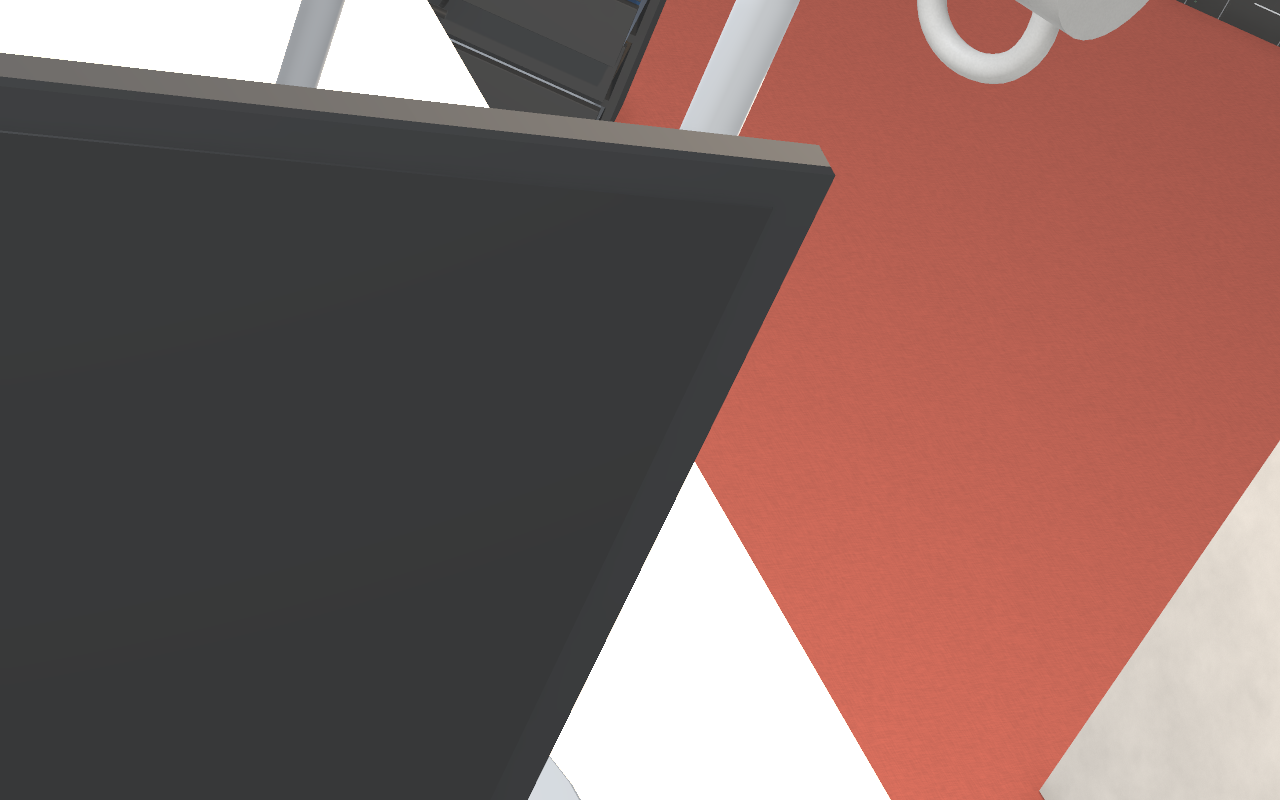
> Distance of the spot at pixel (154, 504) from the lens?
about 430 millimeters
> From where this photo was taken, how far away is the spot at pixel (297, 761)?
about 492 millimeters
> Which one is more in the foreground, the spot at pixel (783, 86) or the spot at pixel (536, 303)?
the spot at pixel (536, 303)
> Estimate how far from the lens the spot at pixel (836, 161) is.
about 3139 millimeters
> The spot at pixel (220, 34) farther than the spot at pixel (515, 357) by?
about 790 millimeters
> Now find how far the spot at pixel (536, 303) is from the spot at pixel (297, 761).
about 123 millimeters
